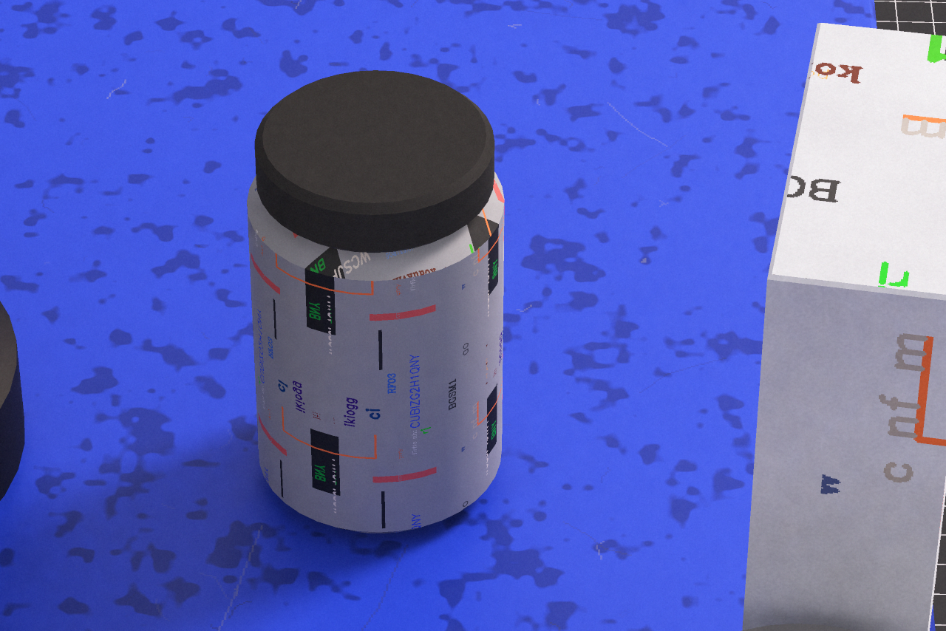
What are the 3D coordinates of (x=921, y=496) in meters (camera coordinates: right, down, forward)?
(0.091, 0.037, 0.717)

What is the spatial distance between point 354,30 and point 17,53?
103mm

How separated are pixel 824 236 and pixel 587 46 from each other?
385mm

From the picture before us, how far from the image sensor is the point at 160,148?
103.5cm

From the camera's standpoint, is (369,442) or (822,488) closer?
(822,488)

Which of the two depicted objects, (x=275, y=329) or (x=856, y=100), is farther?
(x=275, y=329)

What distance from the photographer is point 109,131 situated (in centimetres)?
104.2

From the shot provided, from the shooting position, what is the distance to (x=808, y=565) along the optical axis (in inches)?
28.93

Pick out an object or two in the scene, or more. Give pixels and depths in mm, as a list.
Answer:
- jar (377, 301): 851 mm

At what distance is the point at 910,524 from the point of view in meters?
0.723

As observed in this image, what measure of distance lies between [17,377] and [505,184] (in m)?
0.176

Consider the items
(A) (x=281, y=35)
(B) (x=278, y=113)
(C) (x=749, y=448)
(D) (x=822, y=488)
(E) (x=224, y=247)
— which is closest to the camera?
(D) (x=822, y=488)

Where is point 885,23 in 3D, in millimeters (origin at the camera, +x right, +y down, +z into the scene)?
(263, -186, 2259)

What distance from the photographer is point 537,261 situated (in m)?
0.995

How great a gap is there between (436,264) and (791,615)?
15.0 cm

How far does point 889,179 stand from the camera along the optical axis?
714 millimetres

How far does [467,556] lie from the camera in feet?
2.956

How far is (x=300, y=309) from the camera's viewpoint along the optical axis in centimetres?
86.0
